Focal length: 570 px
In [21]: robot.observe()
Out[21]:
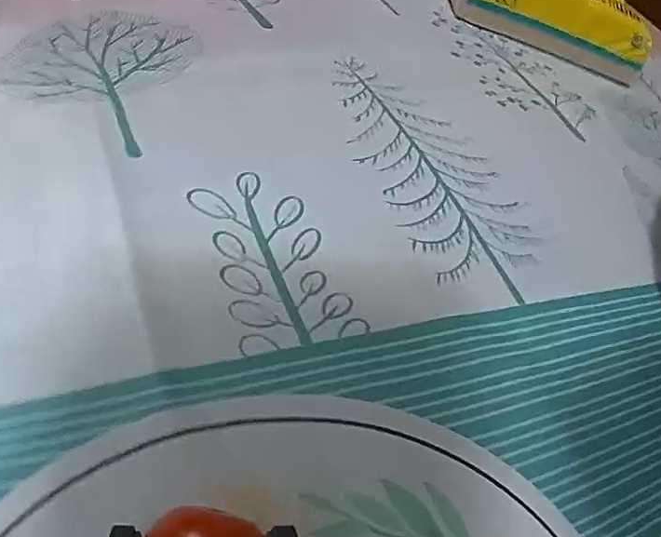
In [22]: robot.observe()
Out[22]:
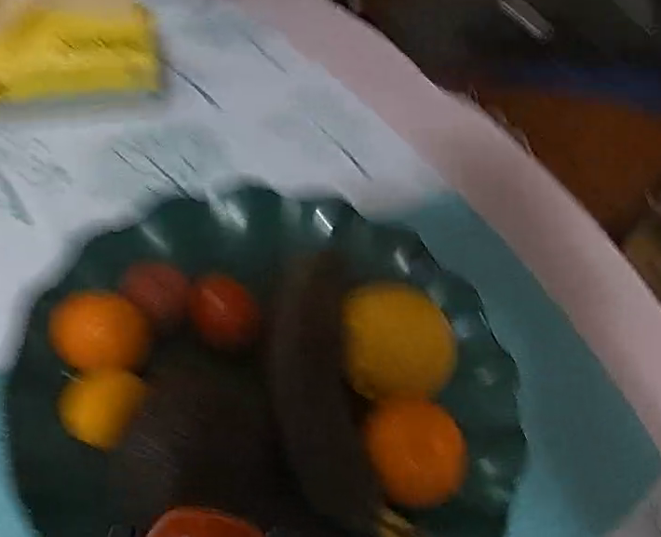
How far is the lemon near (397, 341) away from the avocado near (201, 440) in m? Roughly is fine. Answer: Around 0.10m
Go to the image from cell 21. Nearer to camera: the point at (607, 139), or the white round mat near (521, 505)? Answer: The white round mat near (521, 505)
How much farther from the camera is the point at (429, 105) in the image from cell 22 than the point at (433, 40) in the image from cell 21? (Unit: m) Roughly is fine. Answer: 0.16m
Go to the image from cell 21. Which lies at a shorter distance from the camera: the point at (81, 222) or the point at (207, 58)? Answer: The point at (81, 222)
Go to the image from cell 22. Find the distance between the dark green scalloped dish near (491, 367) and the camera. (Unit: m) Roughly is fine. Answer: Around 0.28m
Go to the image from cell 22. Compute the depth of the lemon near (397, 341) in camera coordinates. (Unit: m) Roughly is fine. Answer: Around 0.25m
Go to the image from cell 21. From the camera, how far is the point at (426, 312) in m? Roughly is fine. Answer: Around 0.18m
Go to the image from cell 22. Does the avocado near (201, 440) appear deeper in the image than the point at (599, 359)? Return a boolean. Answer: False
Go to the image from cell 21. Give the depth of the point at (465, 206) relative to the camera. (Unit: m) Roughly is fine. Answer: Around 0.22m
